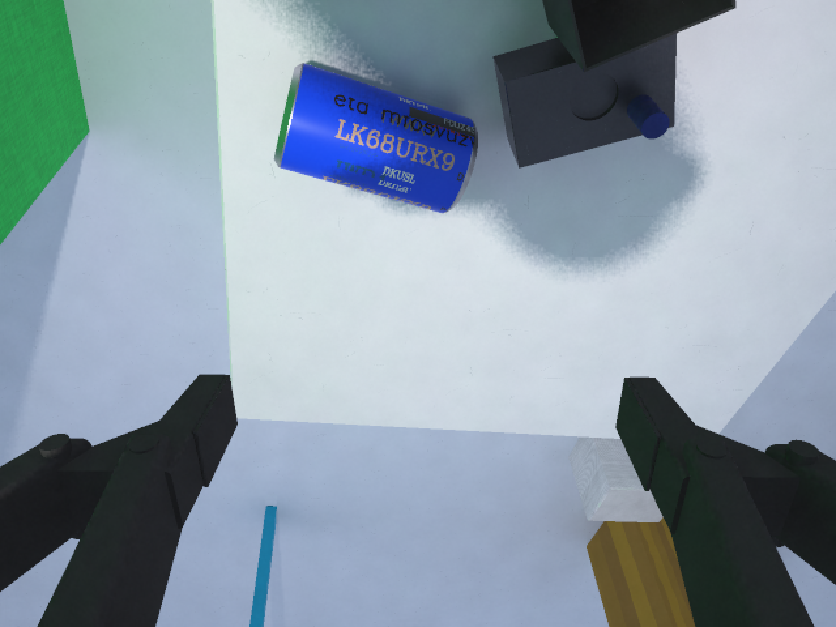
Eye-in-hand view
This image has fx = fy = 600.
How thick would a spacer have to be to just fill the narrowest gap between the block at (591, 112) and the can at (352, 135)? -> about 2.2 cm
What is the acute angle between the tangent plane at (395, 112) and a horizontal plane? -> about 63°
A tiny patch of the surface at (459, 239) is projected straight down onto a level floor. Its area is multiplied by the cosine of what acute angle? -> about 0°
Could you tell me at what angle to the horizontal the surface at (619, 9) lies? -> about 90°
